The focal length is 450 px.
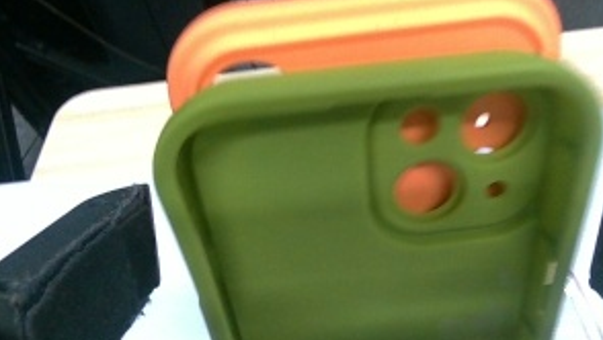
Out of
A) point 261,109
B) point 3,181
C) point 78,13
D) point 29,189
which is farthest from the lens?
point 78,13

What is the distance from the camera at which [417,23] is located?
0.241 ft

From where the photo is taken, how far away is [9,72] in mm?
1034

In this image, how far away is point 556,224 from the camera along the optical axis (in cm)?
8.2

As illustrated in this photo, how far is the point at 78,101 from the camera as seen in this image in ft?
1.108

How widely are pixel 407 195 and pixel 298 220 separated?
0.022 m

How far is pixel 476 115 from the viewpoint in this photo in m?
0.079

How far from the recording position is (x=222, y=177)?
3.33 inches

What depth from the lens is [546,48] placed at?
0.246ft

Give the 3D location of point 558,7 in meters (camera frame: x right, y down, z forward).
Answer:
(0.849, -0.539, 1.403)

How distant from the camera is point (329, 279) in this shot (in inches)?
3.82

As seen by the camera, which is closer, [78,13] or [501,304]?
[501,304]

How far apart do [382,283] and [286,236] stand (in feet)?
0.081

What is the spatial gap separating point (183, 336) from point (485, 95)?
0.175 metres

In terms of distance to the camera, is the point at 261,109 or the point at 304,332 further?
the point at 304,332

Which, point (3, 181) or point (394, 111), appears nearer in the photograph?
point (394, 111)

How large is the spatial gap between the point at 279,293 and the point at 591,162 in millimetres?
67

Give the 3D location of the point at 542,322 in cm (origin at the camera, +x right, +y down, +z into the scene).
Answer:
(5.3, 3.4, 9.4)

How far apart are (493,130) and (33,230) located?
246 millimetres

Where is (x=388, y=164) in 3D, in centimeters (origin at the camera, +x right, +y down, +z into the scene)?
(1.7, -0.1, 8.4)

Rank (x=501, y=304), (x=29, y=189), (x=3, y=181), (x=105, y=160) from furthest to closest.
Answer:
(x=3, y=181)
(x=105, y=160)
(x=29, y=189)
(x=501, y=304)

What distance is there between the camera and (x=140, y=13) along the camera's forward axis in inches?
44.42
